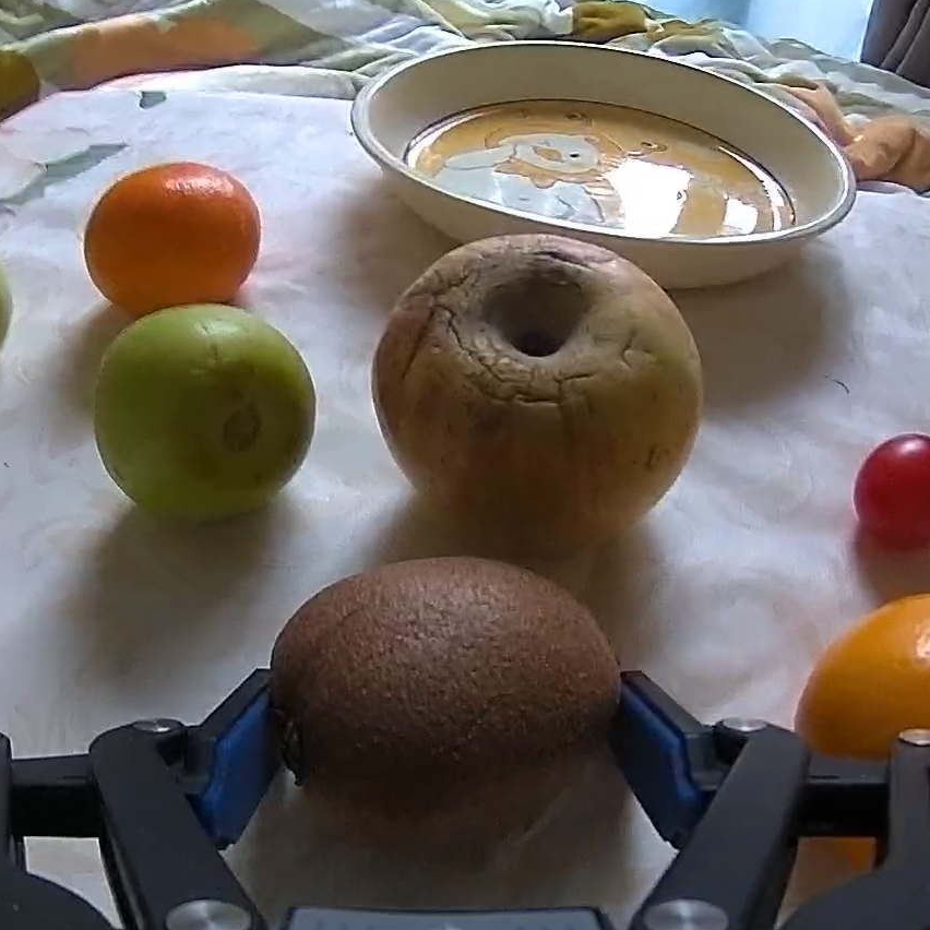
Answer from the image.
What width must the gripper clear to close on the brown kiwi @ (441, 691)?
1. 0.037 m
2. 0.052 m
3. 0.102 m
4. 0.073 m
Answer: 2. 0.052 m
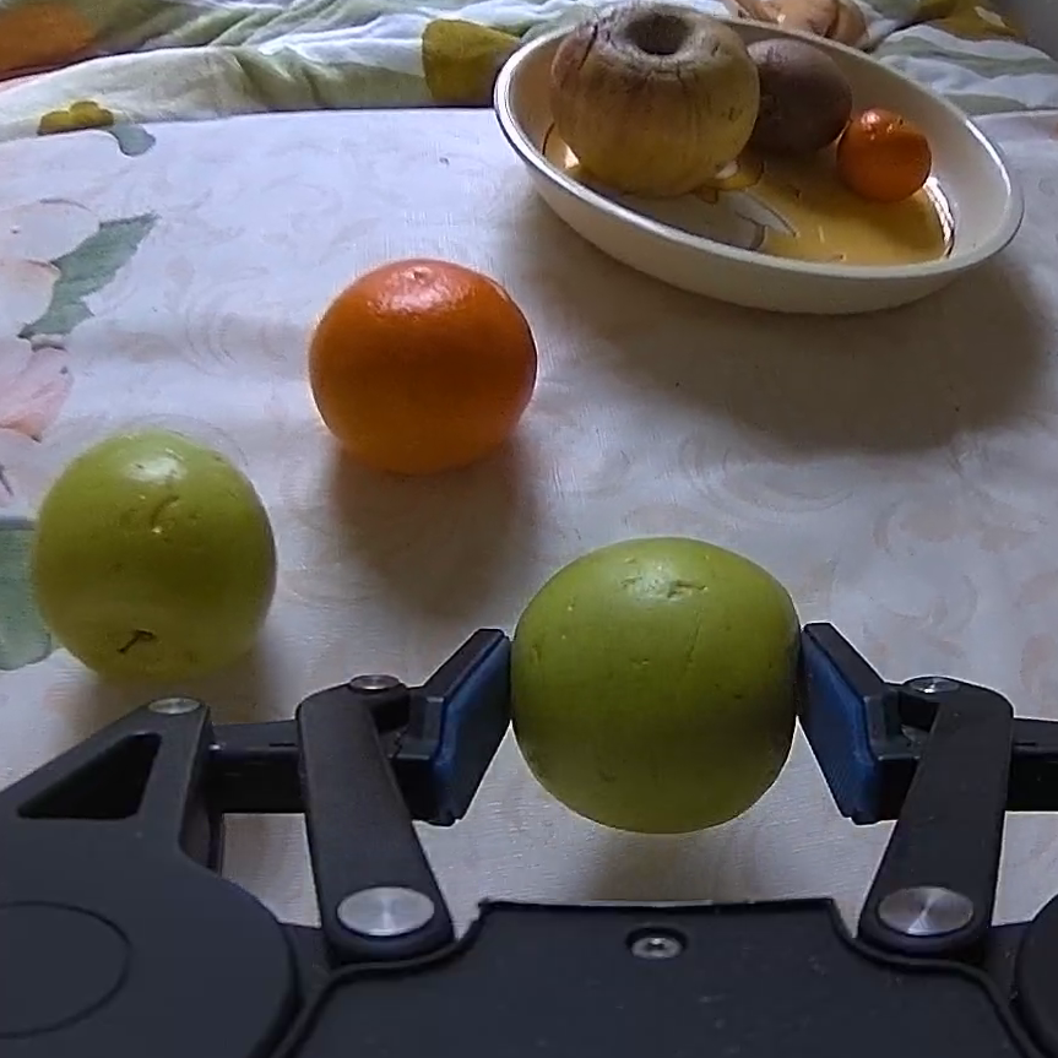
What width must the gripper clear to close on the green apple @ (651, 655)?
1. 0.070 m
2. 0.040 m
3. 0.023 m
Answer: 2. 0.040 m
